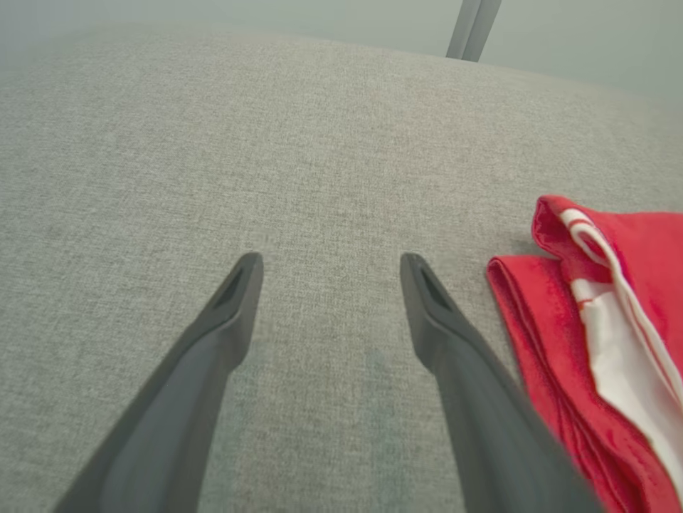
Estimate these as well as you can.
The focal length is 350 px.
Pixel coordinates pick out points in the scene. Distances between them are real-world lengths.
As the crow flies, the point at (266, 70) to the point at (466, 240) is 21cm.
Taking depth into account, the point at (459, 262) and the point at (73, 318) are 17cm apart.
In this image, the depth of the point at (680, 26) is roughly 61cm.
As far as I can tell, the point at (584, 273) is 15cm from the camera.
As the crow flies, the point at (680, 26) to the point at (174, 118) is 89cm.
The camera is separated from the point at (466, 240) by 18cm.
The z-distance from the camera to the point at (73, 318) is 13cm.
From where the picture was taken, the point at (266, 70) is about 27cm away.
